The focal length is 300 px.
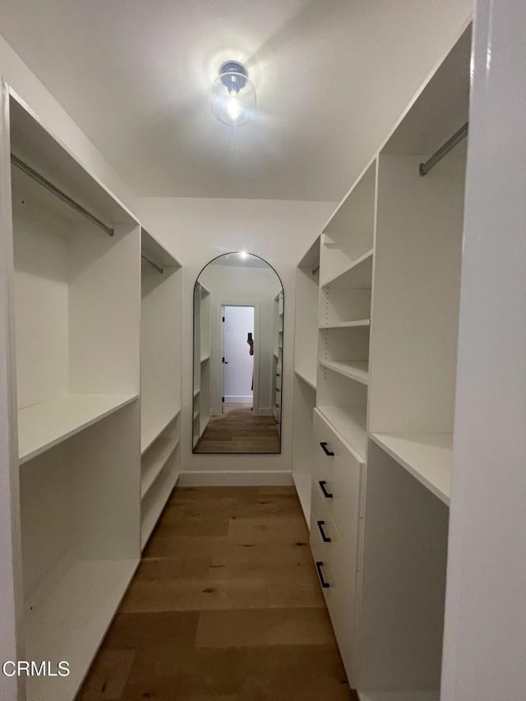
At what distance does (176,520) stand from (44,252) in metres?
1.87

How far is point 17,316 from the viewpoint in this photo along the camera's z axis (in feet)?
4.12

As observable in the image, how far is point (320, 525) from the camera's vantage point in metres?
1.54

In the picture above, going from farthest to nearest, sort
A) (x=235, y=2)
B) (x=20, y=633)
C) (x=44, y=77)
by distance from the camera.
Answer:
(x=44, y=77), (x=235, y=2), (x=20, y=633)

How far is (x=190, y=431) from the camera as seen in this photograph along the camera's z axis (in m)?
2.63

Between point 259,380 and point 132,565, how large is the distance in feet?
5.27

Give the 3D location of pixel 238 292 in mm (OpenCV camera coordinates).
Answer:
(-216, -513, 2645)

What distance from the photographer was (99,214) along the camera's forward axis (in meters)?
1.48

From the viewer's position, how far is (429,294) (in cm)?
101

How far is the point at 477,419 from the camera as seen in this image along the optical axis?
0.44 m

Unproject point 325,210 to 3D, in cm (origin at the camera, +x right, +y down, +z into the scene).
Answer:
(54, -121, 256)

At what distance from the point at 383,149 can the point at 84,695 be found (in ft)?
7.18

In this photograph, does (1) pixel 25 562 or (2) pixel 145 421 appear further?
(2) pixel 145 421

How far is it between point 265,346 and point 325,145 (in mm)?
1564

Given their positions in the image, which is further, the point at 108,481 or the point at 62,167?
the point at 108,481

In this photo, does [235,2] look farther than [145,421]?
No

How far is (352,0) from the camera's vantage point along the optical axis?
1001mm

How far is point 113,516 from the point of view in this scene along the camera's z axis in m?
1.66

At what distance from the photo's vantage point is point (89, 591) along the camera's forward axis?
1466 millimetres

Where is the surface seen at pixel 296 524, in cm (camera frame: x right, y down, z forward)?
(24, 123, 210)

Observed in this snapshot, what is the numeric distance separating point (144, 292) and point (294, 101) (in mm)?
1686

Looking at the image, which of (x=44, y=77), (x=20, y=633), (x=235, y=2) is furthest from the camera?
(x=44, y=77)

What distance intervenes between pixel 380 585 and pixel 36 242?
196 cm
